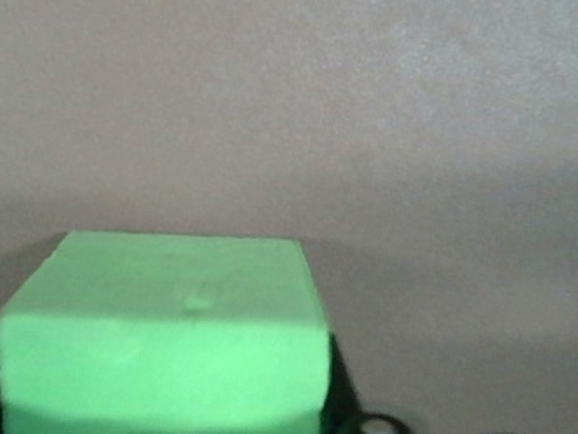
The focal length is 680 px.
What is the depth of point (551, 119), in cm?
18.9
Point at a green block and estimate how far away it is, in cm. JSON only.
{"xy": [166, 359], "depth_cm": 11.9}
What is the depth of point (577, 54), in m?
0.189
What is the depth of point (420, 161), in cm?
18.6
